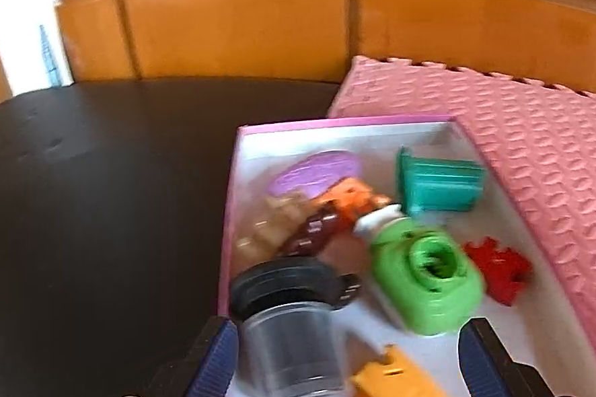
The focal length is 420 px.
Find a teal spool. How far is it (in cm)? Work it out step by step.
Position in the image: (440, 185)
Endpoints: (432, 212), (443, 158)
Apparent size = √((443 - 432)² + (212 - 158)²) = 55 px
Physical size ≈ 3.8 cm
Depth = focal length · physical size / apparent size = 420 · 3.8 / 55 = 29.0 cm
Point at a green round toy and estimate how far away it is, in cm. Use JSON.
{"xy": [428, 282], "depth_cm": 19.9}
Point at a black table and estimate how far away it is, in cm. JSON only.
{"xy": [34, 215], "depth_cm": 34.6}
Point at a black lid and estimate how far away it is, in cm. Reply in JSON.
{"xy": [285, 286], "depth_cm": 18.7}
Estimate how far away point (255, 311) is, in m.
0.186
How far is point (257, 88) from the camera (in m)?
0.531
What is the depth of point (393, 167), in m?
0.333
